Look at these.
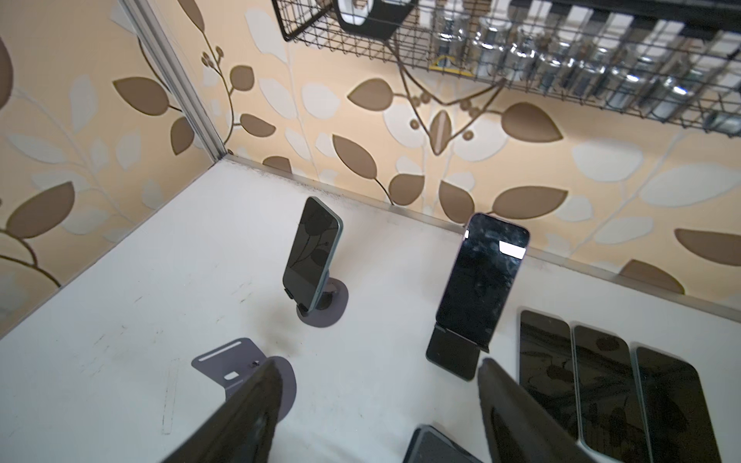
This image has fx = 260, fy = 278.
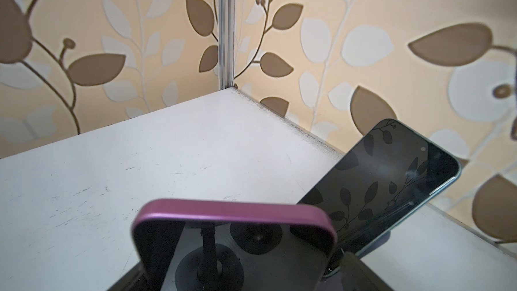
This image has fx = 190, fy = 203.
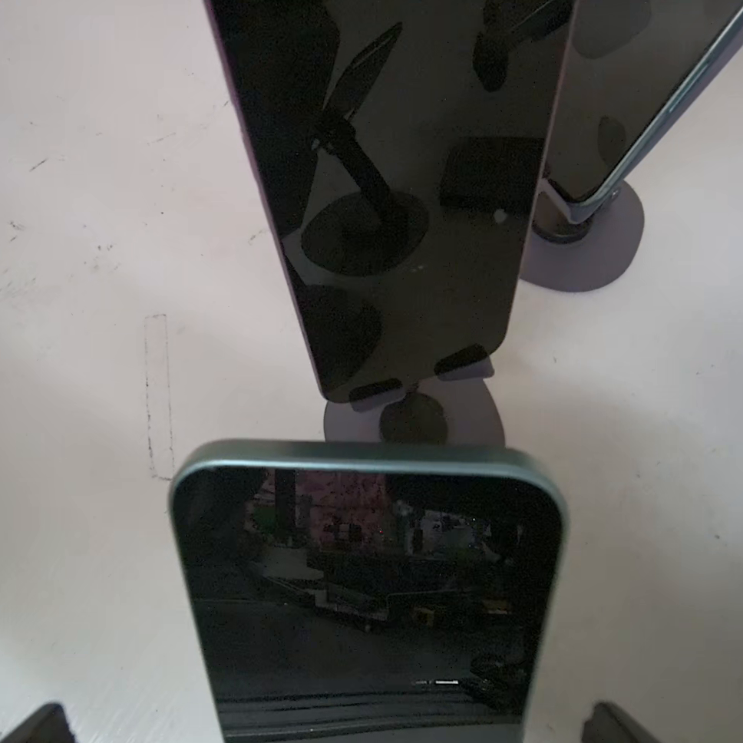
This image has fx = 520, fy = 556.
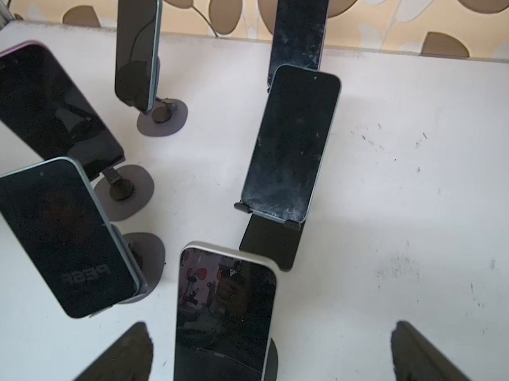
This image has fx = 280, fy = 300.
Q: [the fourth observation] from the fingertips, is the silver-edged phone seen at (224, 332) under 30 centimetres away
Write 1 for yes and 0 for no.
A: 1
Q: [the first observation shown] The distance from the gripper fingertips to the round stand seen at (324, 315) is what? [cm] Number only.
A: 34.9
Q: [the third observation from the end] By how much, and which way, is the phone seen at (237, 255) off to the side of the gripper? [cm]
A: 0.4 to the left
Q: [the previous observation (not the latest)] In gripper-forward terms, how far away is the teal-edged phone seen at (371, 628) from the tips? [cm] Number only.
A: 1.5
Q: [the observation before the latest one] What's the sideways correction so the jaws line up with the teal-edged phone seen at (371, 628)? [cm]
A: 1.0 to the right
